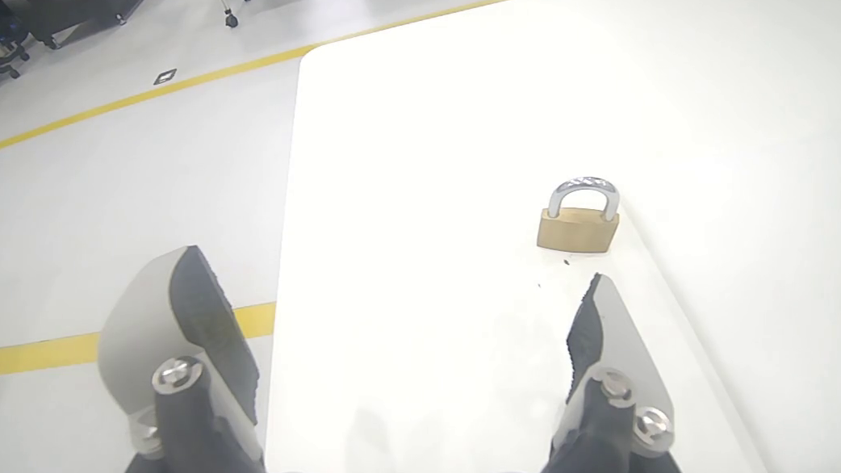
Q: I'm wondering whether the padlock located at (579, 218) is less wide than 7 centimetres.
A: Yes.
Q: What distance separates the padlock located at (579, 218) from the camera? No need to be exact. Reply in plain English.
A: About 24 centimetres.
